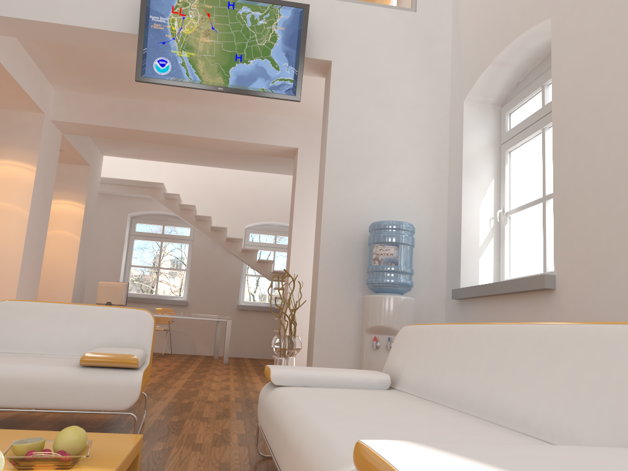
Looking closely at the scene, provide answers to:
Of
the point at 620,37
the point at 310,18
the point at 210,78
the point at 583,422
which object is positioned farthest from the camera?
the point at 310,18

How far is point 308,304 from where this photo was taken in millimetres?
6956

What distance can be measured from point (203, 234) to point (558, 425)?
392 inches

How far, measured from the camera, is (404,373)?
7.76ft

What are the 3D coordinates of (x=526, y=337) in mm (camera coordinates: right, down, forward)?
(618, 297, 1583)

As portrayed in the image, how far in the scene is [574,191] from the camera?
3.00 meters

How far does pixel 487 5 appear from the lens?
4375mm

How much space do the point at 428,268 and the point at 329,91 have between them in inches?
71.2

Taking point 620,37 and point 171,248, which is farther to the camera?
point 171,248

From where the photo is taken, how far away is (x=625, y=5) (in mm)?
2722

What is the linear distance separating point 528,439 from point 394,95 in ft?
13.2

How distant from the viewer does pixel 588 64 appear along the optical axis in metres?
2.98

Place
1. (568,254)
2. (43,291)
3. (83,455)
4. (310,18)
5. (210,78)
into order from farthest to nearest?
(43,291), (310,18), (210,78), (568,254), (83,455)

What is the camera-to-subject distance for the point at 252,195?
11103 millimetres

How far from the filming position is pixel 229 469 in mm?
2275

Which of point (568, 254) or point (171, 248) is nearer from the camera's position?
point (568, 254)

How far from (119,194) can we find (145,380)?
8040mm

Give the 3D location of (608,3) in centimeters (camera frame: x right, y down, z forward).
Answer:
(155, -122, 286)

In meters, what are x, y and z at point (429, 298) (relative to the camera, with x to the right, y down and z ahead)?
(0.99, 0.54, 4.66)

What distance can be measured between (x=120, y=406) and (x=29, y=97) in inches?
194

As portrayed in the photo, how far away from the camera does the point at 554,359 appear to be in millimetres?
1414

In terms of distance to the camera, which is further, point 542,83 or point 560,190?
point 542,83

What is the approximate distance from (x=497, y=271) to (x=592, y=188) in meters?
1.71
